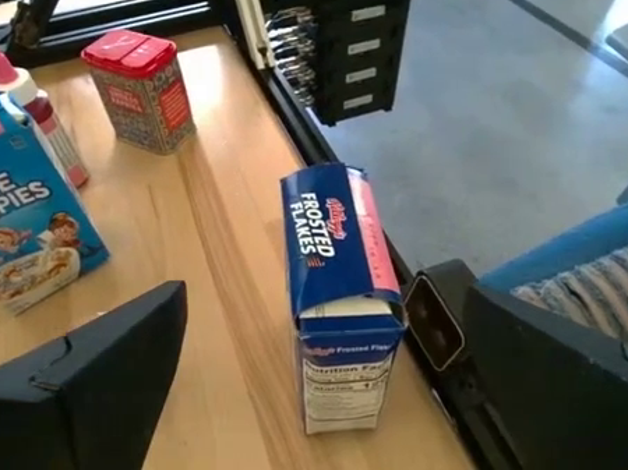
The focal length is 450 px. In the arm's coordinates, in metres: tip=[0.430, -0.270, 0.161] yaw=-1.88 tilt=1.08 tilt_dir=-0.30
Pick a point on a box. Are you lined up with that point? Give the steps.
Box: at (341, 296)
Spot straight below the gripper: below the image
Error right in the image ≈ 0.009 m
Error up in the image ≈ 0.023 m
Image right, in the arm's axes = (cos(yaw), sin(yaw)) = (cos(-1.88), sin(-1.88)) = (-0.304, -0.953)
Image up, in the arm's axes = (-sin(yaw), cos(yaw)) = (0.953, -0.304)
Move = error right · image right + error up · image up = 0.009 · (-0.304, -0.953) + 0.023 · (0.953, -0.304) = (0.019, -0.016) m
Goal = tip + move = (0.430, -0.270) + (0.019, -0.016) = (0.449, -0.286) m
Length of the move = √(0.019² + (-0.016)²) = 0.025 m
Lined up (within 0.02 m)? 0.025 ≥ 0.02, so no
